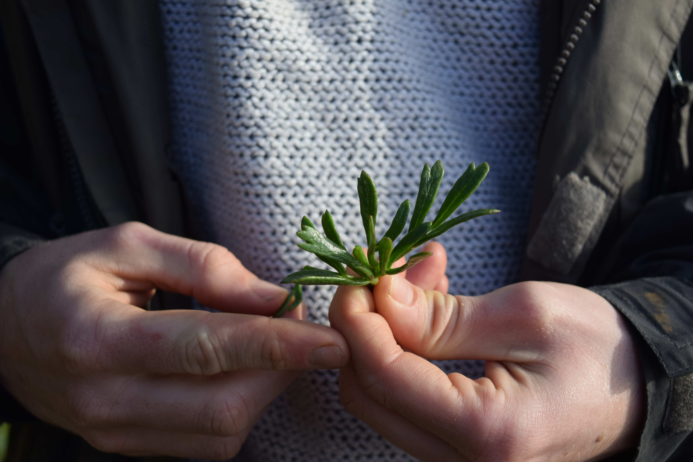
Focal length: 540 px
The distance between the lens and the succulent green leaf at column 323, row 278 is 14.9cm.
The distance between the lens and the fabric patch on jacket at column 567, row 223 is 21.9cm.
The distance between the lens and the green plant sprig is 14.5cm.
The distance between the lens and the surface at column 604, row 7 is 21.1cm.
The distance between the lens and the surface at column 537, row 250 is 22.5cm.
